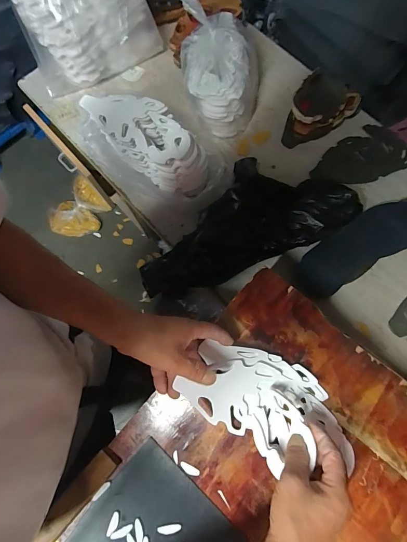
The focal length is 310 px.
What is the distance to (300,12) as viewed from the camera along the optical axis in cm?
115.3

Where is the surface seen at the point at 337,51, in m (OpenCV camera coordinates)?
(0.474, -0.772, 1.071)

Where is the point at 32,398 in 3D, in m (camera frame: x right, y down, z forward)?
(-0.177, 0.132, 0.338)

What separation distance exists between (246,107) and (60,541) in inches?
33.60

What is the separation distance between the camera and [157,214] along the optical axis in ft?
2.309

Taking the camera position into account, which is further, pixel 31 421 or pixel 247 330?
pixel 247 330

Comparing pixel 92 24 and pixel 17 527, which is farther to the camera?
pixel 92 24

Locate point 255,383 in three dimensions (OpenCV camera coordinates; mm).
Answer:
(78, 166, 465)

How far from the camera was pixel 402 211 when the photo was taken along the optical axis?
63.7 centimetres

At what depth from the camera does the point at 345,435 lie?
1.480 ft

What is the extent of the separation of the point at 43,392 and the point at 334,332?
41.0 cm

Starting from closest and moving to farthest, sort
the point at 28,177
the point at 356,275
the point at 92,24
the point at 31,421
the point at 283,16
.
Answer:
the point at 31,421, the point at 356,275, the point at 92,24, the point at 283,16, the point at 28,177

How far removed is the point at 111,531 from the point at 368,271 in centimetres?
62.1

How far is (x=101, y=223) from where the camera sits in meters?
1.517

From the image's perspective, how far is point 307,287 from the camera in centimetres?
63.7

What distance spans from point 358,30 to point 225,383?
3.954ft

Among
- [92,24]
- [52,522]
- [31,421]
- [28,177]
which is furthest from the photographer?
[28,177]

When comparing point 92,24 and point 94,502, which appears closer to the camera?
point 94,502

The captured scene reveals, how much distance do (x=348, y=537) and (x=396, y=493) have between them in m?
0.089

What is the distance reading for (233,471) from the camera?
455 millimetres

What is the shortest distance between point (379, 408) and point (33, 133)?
1.810 metres

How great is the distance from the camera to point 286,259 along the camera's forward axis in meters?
0.651

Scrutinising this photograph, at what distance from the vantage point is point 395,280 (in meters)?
0.636
